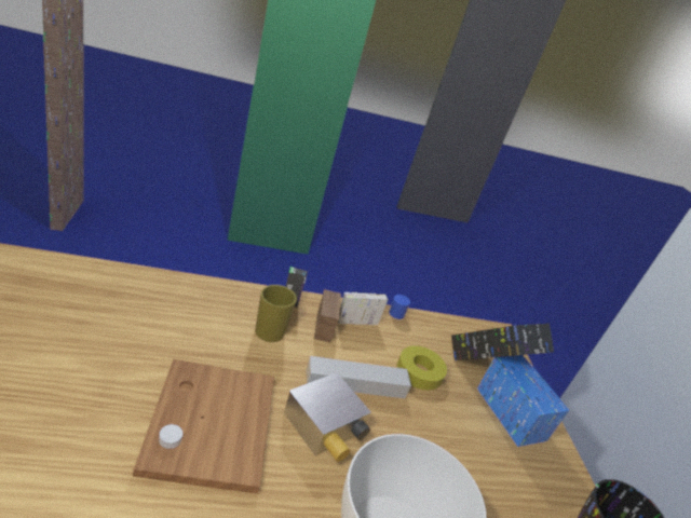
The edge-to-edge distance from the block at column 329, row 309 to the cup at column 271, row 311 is 4.1 cm.
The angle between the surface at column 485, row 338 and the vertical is 0°.
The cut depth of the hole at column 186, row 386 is 0.5 cm.
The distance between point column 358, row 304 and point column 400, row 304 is 8.3 cm.
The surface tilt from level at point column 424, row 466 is 80°.
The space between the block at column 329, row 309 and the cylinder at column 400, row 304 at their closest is 10.2 cm.
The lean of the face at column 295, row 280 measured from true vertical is 1°.
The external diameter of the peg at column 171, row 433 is 2.3 cm.
